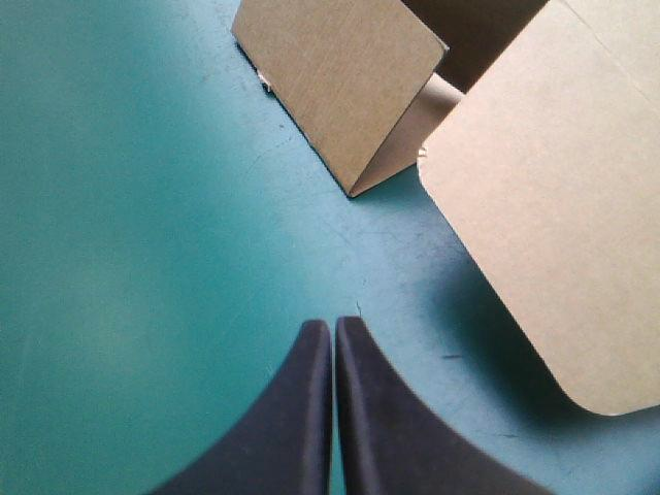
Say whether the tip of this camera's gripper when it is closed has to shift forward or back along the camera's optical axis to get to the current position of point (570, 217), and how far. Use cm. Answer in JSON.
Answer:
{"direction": "forward", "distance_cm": 5.7}

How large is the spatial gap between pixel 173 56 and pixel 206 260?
0.182m

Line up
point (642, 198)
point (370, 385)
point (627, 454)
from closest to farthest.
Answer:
point (370, 385)
point (642, 198)
point (627, 454)

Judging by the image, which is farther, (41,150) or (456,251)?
(41,150)

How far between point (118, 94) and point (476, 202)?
29.0 centimetres

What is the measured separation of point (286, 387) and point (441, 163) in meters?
0.143

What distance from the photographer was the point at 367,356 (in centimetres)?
9.6

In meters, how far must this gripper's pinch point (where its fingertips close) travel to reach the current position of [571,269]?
0.103

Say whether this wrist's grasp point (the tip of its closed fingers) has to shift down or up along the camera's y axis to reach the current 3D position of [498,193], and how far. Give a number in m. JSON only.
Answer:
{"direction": "up", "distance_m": 0.042}

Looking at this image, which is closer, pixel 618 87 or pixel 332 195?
pixel 618 87

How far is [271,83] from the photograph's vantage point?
35.1cm

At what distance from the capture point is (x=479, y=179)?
19.8 centimetres

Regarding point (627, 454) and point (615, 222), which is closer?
point (615, 222)

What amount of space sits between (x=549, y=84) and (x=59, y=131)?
32.9cm

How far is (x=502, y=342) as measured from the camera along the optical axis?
0.249m

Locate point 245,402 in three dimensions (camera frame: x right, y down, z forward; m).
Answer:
(-0.039, 0.089, 0.252)

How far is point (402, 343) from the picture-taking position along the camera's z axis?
0.838 feet

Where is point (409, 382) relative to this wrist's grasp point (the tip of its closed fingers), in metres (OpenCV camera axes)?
(0.039, 0.046, 0.126)

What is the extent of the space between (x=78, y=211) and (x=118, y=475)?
163mm

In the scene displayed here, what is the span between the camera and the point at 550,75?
175mm

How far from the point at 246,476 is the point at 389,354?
0.655 ft

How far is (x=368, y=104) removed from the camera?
0.275 metres

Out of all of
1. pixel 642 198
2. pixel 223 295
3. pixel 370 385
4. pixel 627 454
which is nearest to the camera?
pixel 370 385

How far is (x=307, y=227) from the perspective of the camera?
29.7 centimetres

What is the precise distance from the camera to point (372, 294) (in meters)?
0.271

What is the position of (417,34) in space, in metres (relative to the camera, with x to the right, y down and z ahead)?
(0.043, -0.088, 0.241)

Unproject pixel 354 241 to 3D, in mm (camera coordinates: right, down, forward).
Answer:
(16, 11, 288)
